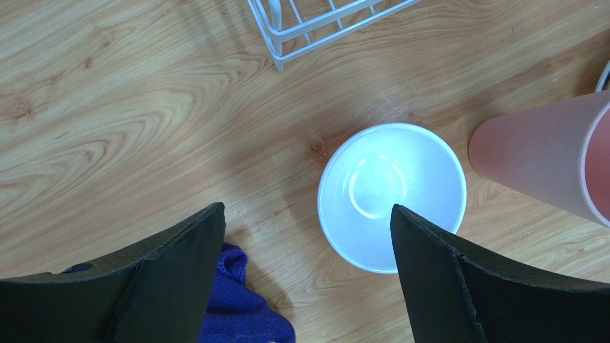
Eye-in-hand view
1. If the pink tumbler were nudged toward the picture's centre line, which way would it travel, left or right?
left
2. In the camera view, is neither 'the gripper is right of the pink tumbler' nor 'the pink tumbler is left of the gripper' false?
no
